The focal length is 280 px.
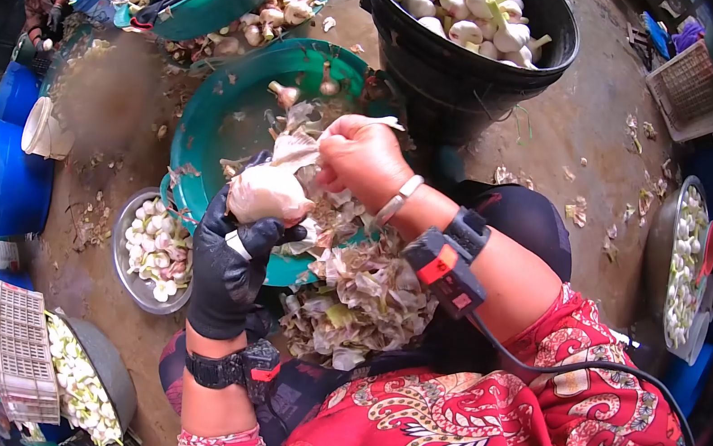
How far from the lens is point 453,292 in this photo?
18.6cm

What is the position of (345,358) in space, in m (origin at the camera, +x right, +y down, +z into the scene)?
(-0.022, 0.332, 0.622)

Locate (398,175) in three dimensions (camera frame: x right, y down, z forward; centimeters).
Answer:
(3.5, -4.0, 22.8)

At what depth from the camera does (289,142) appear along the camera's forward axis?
0.841 feet

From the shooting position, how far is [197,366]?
8.08 inches

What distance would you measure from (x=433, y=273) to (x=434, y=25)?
0.413 meters

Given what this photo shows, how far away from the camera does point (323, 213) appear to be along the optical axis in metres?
0.598

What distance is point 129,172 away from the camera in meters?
0.733

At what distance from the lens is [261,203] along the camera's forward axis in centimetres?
20.4

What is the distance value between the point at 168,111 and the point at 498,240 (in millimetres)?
986

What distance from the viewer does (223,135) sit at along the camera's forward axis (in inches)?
25.01

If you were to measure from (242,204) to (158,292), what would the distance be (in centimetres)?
68.5

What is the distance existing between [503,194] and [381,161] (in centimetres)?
17.0

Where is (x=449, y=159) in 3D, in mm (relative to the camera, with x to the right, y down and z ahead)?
(224, -150, 622)

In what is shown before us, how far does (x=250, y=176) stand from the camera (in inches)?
7.90

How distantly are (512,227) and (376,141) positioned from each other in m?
0.161

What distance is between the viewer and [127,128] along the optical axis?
722 millimetres
